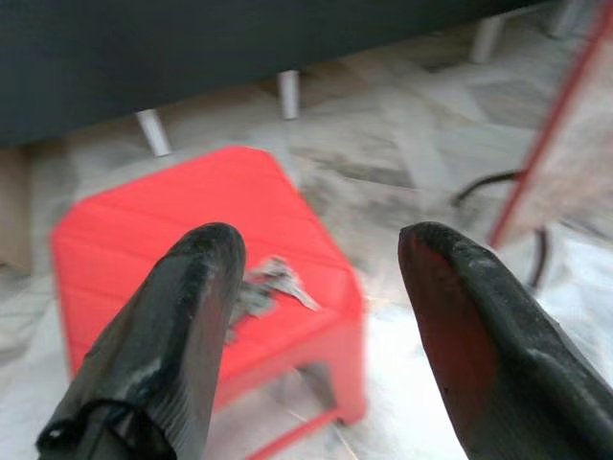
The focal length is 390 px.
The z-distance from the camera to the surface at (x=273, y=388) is 74.0 centimetres.
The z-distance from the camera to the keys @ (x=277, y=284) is 35.4 centimetres.
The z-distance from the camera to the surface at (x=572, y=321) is 81.4 centimetres.
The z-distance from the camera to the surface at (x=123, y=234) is 40.7 centimetres.
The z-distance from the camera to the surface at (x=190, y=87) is 91.6 centimetres.
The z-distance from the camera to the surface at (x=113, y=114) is 88.9 centimetres.
